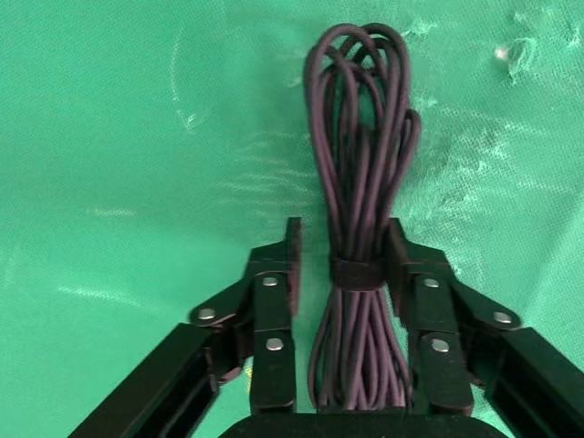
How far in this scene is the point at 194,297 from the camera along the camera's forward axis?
193mm

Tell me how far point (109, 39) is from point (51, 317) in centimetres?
13.8

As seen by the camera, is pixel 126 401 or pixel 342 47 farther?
pixel 342 47

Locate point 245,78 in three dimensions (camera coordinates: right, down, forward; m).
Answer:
(-0.019, -0.058, 0.167)

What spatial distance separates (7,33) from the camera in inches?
7.01

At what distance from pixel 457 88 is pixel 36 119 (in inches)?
7.20

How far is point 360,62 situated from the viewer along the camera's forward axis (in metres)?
0.15

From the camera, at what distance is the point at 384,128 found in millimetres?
140

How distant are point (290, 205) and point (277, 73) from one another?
55 mm

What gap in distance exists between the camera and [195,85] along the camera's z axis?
0.17m

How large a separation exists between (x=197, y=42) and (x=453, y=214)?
0.424 ft

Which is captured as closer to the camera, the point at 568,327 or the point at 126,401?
the point at 126,401

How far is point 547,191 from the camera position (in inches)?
6.26

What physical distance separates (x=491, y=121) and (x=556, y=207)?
4.7 centimetres

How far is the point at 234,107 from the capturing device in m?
0.17

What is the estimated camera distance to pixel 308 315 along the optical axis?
18.5 cm

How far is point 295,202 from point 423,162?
0.06 meters

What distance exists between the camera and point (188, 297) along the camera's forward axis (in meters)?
0.19

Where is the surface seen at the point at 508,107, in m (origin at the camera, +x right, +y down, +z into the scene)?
(0.087, -0.045, 0.154)

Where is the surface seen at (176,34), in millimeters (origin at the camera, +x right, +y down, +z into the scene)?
(-47, -76, 166)

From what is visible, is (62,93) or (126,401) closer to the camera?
(126,401)
